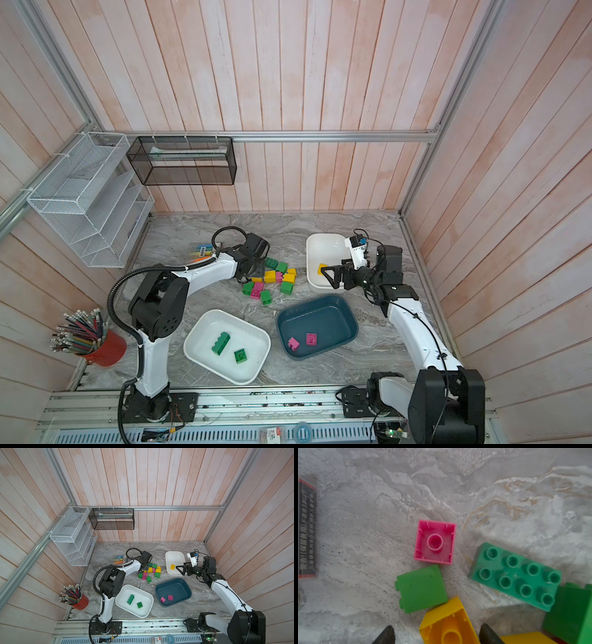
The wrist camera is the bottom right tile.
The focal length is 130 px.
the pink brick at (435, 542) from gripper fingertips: 2.6 inches
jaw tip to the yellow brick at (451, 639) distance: 0.6 inches
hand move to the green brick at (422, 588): left 0.4 inches, then up 0.7 inches, then forward 1.1 inches
